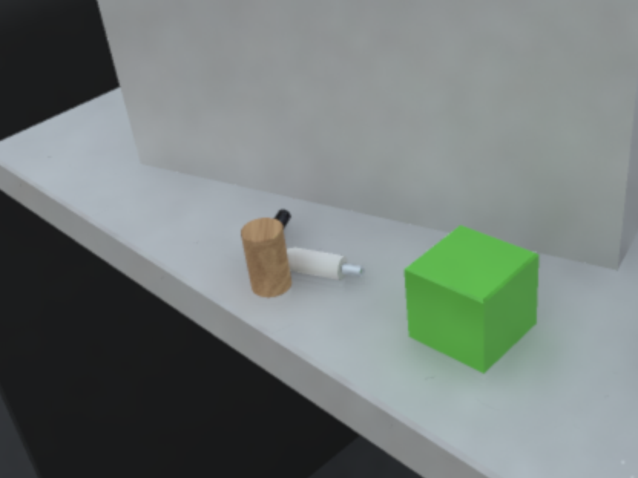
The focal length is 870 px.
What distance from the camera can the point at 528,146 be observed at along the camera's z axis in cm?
40.4

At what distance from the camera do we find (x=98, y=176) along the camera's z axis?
551 millimetres

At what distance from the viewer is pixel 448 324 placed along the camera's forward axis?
0.367m

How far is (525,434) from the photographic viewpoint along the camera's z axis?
33.9cm

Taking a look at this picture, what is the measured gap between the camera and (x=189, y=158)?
1.743 ft

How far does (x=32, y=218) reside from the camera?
873 millimetres

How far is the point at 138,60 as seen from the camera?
0.507 meters

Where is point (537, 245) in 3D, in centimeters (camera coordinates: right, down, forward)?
(10.7, 0.3, 43.1)

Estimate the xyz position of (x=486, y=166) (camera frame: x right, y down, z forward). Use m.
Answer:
(0.080, -0.035, 0.421)

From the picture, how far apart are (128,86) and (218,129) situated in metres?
0.068

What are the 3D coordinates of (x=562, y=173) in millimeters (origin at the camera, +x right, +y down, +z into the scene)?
(111, -30, 402)

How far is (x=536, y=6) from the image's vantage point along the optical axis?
366 millimetres

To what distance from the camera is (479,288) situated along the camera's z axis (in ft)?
1.154
